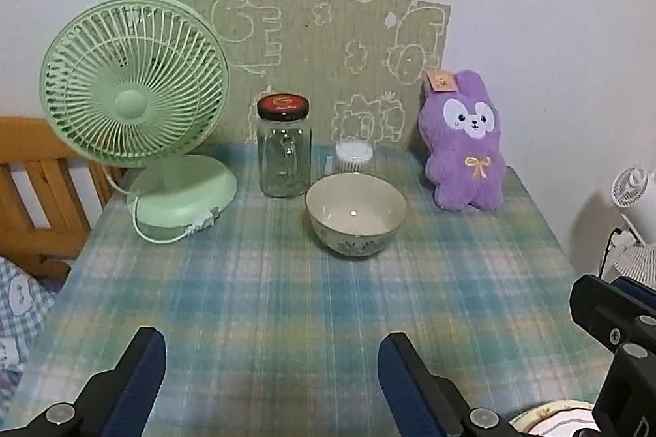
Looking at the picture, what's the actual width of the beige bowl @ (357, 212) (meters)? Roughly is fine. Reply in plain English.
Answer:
0.12 m or so.
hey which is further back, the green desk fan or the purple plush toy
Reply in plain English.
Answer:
Farther: the purple plush toy
